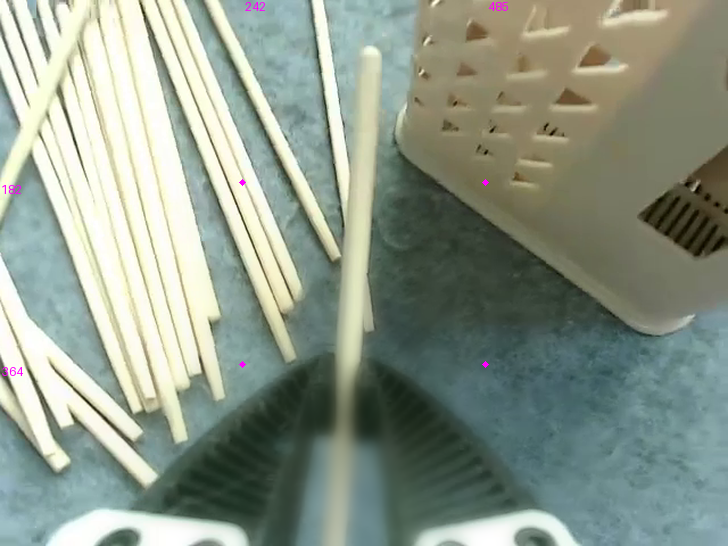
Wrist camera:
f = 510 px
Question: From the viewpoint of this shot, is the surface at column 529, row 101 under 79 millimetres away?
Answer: no

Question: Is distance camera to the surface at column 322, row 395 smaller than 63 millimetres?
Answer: no

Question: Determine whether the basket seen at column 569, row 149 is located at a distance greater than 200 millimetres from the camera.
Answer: no

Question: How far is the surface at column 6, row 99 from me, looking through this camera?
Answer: 219 millimetres

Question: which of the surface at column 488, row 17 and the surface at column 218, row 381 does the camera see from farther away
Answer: the surface at column 218, row 381

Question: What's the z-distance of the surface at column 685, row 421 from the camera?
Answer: 191 millimetres

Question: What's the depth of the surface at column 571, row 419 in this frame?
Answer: 190 millimetres

